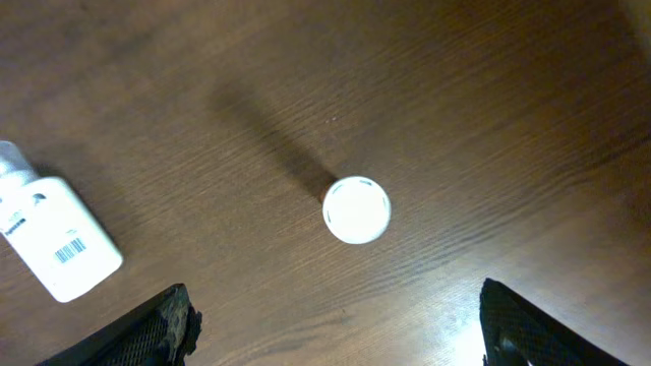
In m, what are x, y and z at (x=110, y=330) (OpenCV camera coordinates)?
(-0.044, 0.031, 0.067)

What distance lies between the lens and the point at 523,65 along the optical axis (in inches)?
12.34

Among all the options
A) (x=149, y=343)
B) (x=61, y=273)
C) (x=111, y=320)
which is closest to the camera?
(x=149, y=343)

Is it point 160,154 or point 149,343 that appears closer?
point 149,343

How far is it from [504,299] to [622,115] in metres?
0.35

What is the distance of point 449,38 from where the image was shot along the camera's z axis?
311 mm

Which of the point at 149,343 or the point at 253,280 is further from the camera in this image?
the point at 253,280

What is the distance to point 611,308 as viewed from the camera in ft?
1.05

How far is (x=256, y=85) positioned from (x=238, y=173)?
82 millimetres

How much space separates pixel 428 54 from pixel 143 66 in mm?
264

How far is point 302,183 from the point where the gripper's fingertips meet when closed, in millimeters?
214

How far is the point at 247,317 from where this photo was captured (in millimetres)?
304

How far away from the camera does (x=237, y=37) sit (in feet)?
0.99

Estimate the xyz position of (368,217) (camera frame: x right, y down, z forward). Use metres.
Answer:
(0.024, 0.018, 0.170)

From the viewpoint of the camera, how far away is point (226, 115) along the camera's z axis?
30.3 centimetres

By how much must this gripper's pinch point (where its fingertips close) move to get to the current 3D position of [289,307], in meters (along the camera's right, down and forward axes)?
(-0.031, 0.082, 0.211)

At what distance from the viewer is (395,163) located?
30.9cm

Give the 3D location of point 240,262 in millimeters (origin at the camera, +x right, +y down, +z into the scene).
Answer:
(-76, 75, 304)

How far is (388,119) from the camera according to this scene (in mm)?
309

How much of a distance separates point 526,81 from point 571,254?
17.3 centimetres

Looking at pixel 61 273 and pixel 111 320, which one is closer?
pixel 61 273

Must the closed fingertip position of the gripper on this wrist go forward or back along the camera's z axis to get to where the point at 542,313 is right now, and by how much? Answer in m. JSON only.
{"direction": "back", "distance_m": 0.022}

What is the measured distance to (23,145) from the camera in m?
0.30

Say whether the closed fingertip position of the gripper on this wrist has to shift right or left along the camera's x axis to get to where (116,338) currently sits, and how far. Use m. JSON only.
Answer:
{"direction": "left", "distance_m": 0.041}

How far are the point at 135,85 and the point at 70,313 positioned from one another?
21.6 cm

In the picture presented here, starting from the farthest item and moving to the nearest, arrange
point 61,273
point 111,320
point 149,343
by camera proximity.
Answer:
point 111,320
point 61,273
point 149,343

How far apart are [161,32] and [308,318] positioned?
29.7cm
